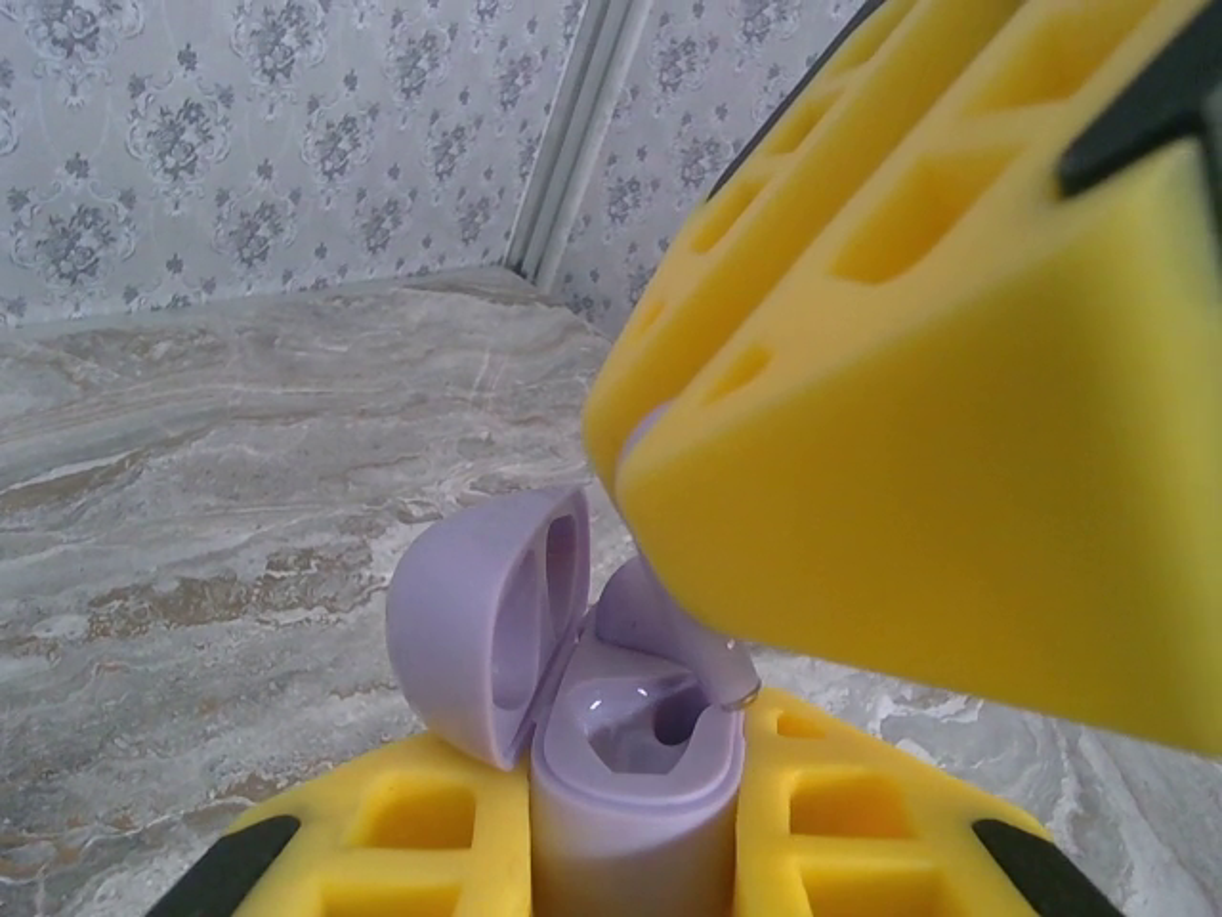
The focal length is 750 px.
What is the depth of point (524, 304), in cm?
69.5
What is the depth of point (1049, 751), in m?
0.459
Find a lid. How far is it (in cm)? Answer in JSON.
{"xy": [489, 591], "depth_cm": 6.7}
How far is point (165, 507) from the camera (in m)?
0.356
